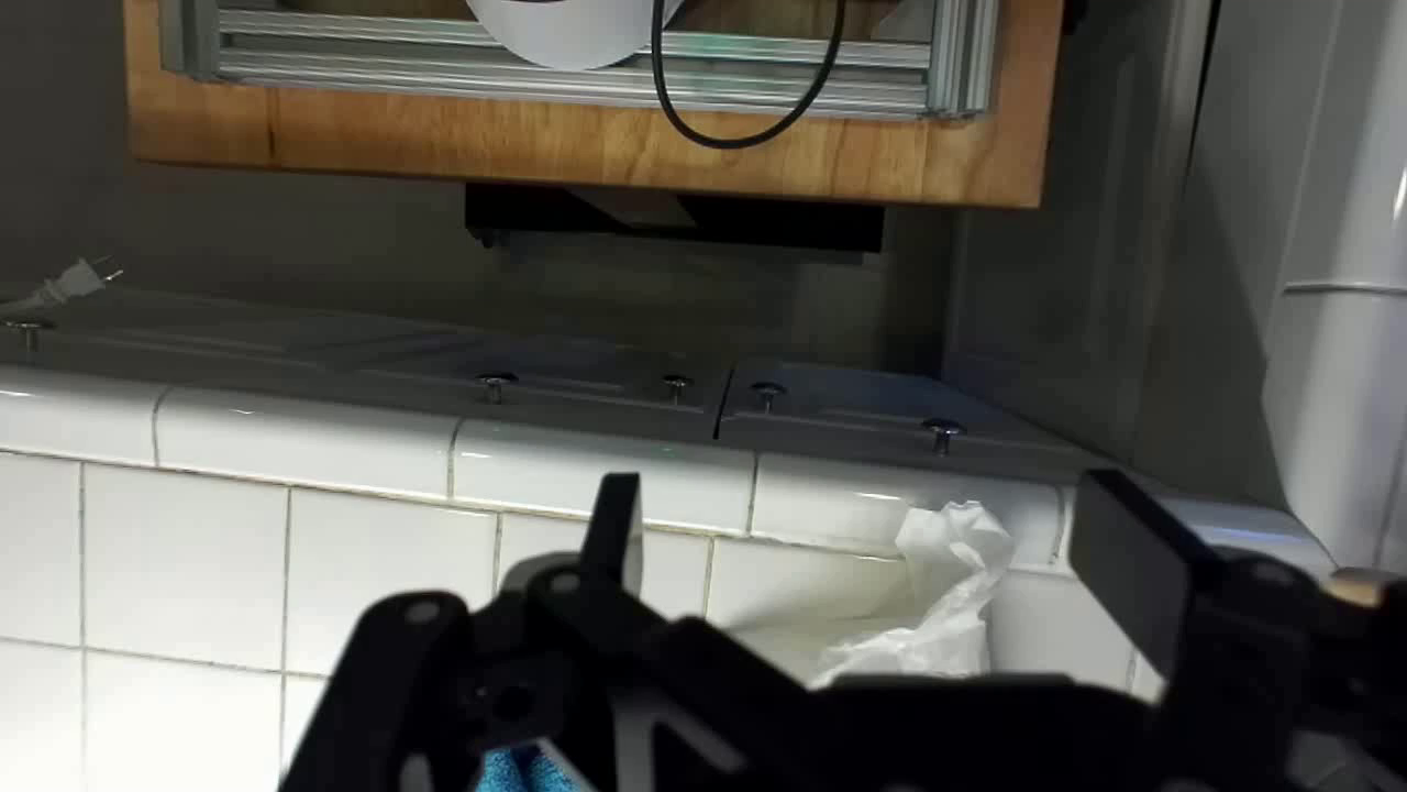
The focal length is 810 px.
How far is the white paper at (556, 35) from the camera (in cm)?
50.6
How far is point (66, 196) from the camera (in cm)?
138.4
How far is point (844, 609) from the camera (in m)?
0.417
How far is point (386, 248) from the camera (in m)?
1.341
